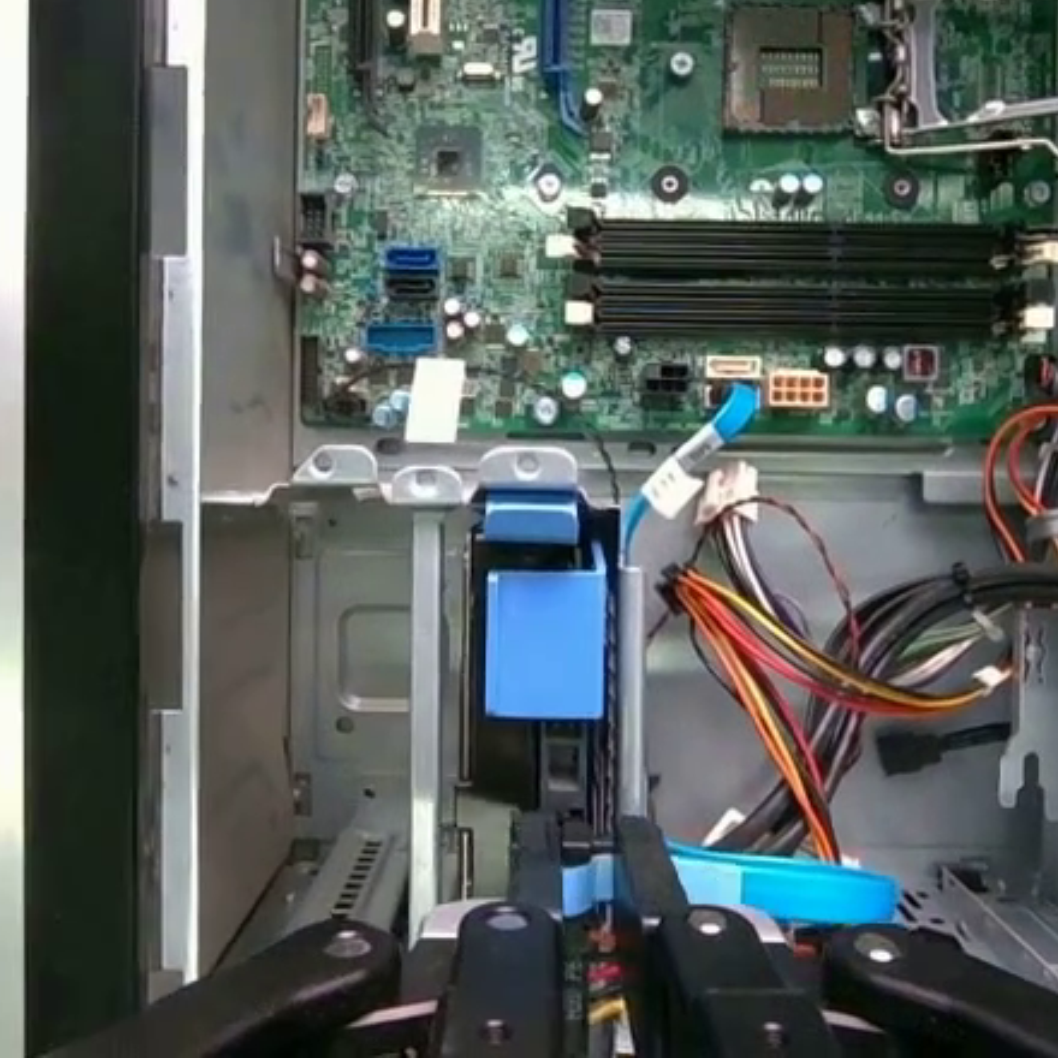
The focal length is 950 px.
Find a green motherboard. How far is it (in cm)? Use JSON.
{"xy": [602, 179], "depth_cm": 30.6}
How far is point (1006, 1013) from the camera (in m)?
0.094
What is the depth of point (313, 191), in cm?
30.1
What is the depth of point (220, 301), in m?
0.242
